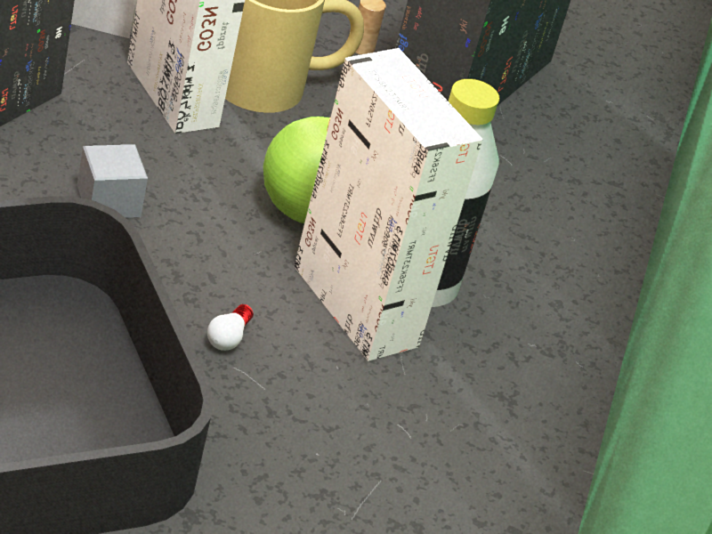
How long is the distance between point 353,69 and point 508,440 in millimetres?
248

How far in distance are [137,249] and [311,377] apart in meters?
0.137

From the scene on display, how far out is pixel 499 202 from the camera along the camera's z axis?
146.5 cm

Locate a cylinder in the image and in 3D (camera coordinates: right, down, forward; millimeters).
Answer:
(370,24), at (11, -182, 1553)

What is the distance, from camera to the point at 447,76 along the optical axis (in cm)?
147.0

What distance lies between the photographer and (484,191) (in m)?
1.310

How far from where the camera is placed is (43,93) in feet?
4.707

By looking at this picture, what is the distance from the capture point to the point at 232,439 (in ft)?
4.040

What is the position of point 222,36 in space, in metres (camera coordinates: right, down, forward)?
(-0.091, -0.157, 1.407)

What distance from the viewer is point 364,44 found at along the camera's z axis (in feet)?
5.131

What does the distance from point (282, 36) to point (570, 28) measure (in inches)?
12.24

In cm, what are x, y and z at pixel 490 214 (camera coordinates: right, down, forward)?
(9.5, -3.7, 145.1)

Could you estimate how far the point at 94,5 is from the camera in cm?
151.0

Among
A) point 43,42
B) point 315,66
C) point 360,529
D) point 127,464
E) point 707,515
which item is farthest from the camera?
point 315,66

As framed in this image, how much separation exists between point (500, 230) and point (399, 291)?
185 millimetres

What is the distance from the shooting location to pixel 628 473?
102.0 centimetres

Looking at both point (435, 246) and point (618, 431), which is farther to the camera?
point (435, 246)

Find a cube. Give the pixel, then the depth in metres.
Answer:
[113,178], 1.339 metres

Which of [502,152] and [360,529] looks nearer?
[360,529]
